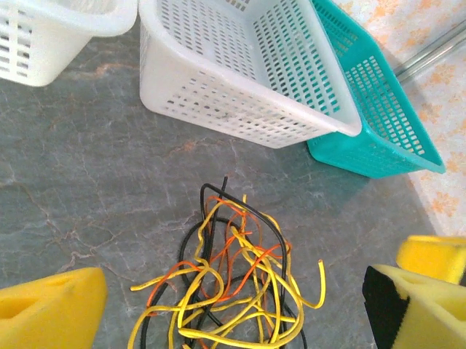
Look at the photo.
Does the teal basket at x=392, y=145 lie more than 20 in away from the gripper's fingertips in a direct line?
No.
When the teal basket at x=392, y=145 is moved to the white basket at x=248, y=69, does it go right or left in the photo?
Left.
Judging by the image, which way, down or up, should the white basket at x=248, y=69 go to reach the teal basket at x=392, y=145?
Down.
